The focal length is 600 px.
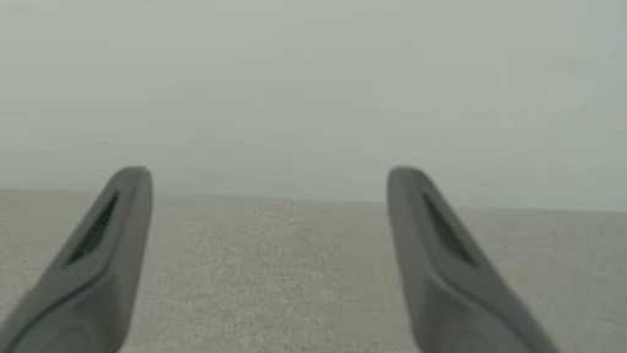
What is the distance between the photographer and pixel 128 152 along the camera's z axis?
2.092ft

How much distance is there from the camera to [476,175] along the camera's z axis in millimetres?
630

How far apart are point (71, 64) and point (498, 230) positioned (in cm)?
44.4

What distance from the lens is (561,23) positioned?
1.848 feet

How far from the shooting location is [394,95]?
599mm

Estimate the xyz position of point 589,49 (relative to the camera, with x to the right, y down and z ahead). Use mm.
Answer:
(256, -119, 572)

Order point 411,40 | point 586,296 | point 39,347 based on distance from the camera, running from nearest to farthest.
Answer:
point 39,347 < point 586,296 < point 411,40

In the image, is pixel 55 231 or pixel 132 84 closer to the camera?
pixel 55 231

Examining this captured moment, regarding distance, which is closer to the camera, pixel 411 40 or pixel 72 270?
pixel 72 270

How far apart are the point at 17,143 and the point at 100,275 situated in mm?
639

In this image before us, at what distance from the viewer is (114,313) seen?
82 millimetres

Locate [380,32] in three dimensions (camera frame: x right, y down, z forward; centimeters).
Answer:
(6.3, -13.9, 57.4)

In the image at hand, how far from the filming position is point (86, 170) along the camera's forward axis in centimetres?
65.0

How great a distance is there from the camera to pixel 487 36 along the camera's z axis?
0.571 metres

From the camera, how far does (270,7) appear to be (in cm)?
56.8

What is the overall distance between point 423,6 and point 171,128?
0.283 metres

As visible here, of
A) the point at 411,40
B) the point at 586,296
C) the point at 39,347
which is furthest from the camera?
the point at 411,40

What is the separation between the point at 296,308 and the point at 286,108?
1.020 feet

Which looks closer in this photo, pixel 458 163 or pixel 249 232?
pixel 249 232

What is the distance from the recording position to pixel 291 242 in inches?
15.85

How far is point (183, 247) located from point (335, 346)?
13.4 centimetres

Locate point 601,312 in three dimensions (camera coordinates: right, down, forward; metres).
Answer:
(0.158, 0.074, 0.343)

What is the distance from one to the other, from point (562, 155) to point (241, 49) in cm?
33.8
